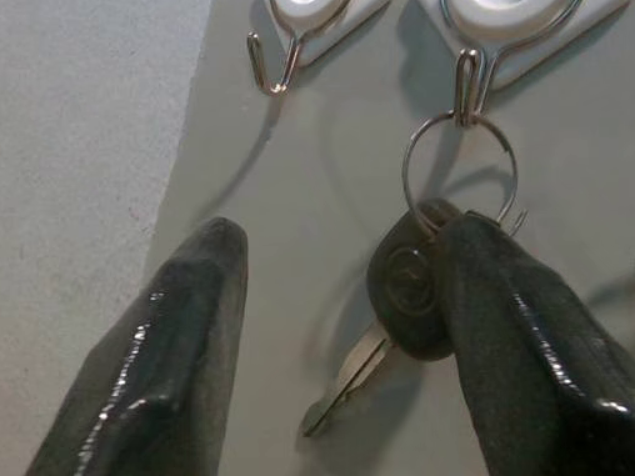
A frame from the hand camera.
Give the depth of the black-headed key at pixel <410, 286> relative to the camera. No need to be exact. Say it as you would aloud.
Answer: One hundred twenty-one millimetres
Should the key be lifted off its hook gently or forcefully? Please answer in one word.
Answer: Gently
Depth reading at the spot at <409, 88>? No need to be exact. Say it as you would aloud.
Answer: One hundred thirty-three millimetres
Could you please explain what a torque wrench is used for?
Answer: A torque wrench is used to tighten bolts and nuts to a specific torque.
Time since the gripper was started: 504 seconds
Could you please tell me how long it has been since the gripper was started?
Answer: 504 seconds
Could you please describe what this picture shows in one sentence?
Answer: A key with a black head hangs by a metal ring from a wire hook on a grey surface, with another hook to its left and two dark gripper fingers reaching in from below.
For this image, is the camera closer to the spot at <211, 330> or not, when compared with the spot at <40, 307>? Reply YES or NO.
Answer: YES
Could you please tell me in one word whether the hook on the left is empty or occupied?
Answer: Empty
